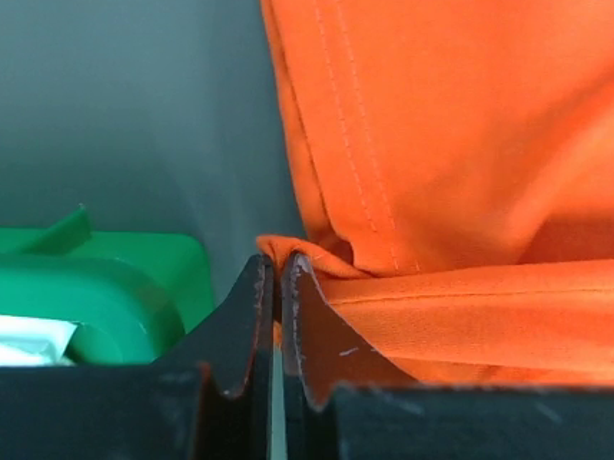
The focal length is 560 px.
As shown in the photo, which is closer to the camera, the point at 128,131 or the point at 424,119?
the point at 424,119

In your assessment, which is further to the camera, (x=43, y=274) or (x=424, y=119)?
(x=424, y=119)

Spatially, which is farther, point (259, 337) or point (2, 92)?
point (2, 92)

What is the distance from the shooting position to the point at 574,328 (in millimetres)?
149

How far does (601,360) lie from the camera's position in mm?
150

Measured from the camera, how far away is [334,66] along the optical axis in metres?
0.15

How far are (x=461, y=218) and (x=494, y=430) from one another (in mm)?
125

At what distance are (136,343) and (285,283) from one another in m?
0.03

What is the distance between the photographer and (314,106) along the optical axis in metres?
0.15

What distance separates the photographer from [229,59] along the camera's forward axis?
15.4 centimetres

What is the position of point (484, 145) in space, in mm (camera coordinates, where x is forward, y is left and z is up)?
(146, -46, 22)

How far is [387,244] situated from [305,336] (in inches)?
2.85

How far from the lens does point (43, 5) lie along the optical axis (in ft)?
0.52

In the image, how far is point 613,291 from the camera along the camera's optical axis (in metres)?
0.14

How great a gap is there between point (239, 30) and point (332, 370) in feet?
0.35

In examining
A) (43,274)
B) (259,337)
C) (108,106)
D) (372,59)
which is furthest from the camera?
(108,106)

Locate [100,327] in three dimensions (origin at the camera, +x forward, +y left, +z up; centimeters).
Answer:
(12.0, 4.5, -2.1)

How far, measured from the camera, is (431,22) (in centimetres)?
13.9

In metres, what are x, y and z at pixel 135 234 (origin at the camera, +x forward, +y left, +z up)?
(0.180, 0.056, -0.001)

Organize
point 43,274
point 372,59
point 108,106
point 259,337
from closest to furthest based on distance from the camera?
point 259,337, point 43,274, point 372,59, point 108,106

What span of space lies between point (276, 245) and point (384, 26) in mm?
64

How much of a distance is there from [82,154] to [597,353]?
15.9 centimetres

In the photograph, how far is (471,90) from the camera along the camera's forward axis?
14.3 centimetres
